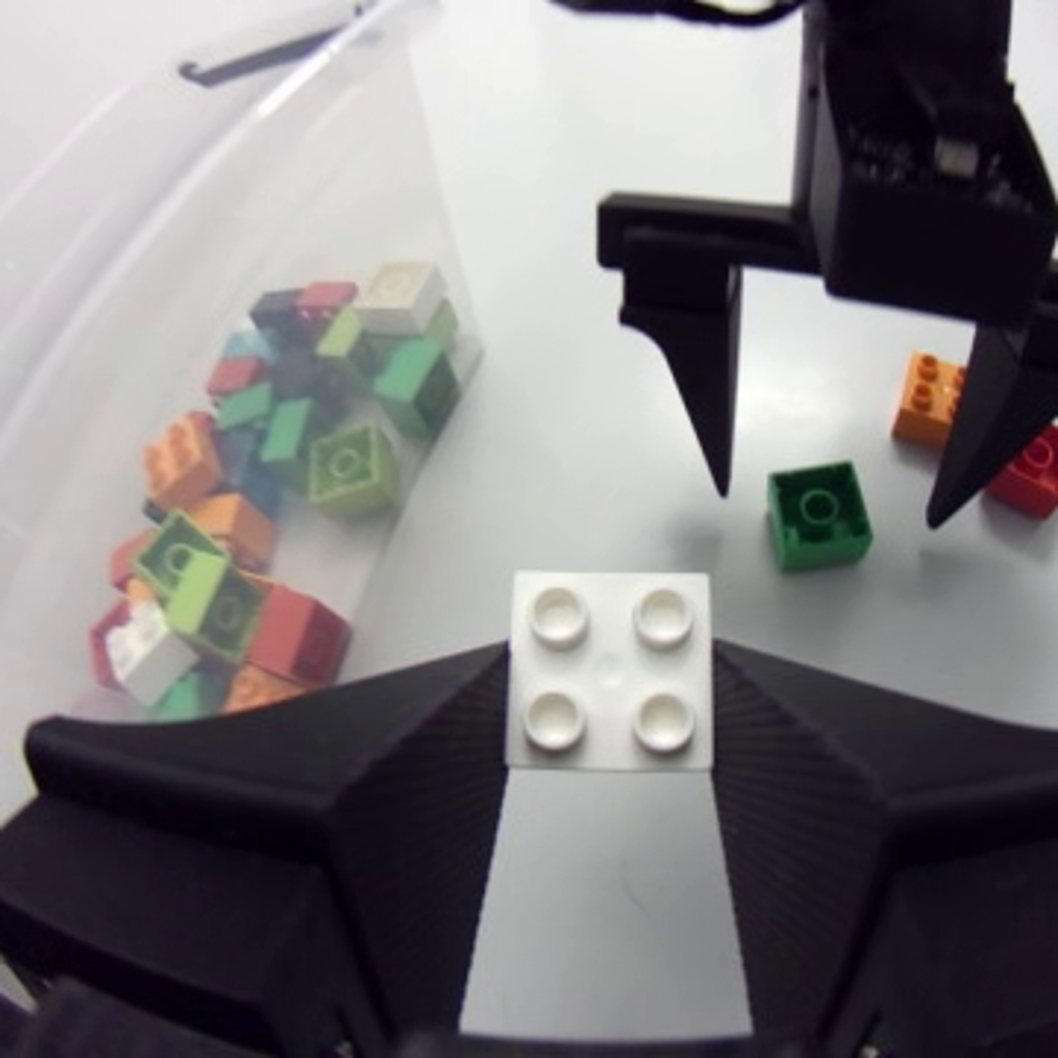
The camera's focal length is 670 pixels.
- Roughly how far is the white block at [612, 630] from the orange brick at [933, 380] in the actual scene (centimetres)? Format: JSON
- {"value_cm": 20.0}
